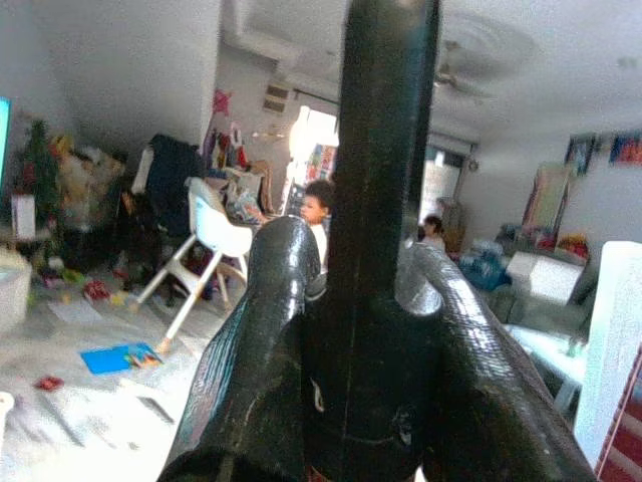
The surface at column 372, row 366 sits 6.0 cm from the camera.
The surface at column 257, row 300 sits 6.8 cm from the camera.
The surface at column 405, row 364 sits 6.0 cm from the camera.
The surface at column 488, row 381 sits 5.6 cm from the camera.
